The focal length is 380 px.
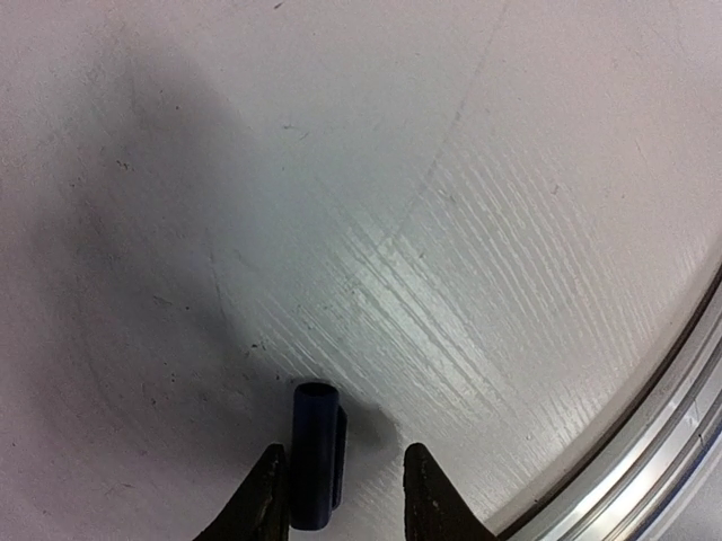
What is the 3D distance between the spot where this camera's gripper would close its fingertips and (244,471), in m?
0.032

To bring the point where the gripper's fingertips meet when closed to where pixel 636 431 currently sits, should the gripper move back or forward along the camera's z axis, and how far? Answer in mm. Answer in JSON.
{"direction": "forward", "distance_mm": 19}

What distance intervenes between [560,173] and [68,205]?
0.464ft

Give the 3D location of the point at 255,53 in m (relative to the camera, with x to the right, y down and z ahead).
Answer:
(-0.025, -0.054, 0.087)

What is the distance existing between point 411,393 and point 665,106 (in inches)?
5.92

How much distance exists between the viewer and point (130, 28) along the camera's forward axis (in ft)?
0.264

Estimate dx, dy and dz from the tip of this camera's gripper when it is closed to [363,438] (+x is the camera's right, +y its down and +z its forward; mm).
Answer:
(3, -3, 6)

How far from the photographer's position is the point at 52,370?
84 millimetres

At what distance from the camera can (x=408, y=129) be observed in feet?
0.311

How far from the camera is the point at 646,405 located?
0.377 ft

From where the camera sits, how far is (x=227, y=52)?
3.37 inches

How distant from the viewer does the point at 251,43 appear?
86mm

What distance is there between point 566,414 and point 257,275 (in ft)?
0.364

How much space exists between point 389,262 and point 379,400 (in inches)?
1.49

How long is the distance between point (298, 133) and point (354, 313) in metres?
0.047

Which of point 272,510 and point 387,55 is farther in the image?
point 387,55

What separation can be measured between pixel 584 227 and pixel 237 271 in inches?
4.10

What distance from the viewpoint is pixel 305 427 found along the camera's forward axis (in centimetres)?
9.0

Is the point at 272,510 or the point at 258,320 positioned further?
the point at 258,320

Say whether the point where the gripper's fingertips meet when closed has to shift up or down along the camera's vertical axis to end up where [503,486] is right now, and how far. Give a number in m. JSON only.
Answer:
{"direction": "down", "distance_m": 0.025}

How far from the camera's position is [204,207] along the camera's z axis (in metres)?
0.089

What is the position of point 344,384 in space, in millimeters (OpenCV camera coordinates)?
(-2, 32, 98)

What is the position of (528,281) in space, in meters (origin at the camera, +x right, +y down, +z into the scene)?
(0.052, 0.005, 0.104)

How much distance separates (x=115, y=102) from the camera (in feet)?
0.270

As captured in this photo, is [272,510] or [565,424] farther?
[565,424]
